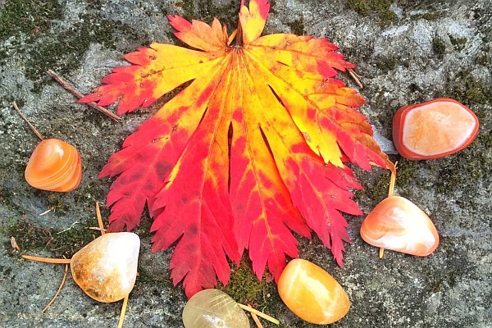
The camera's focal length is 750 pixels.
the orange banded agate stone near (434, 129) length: 0.03 m
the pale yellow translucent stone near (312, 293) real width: 0.02 m
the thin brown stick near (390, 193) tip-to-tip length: 0.03 m
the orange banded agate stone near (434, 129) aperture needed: 0.02 m
